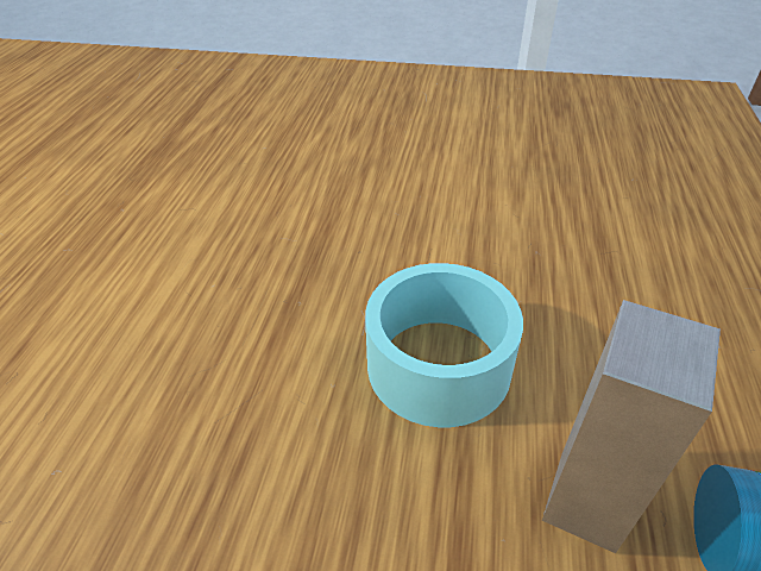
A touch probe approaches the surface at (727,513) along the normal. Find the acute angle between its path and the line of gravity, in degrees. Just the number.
90
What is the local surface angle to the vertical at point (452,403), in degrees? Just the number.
0
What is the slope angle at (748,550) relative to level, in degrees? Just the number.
52
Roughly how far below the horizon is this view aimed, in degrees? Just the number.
43
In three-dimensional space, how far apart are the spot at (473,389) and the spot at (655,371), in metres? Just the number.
0.120
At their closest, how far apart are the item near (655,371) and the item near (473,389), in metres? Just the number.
0.045
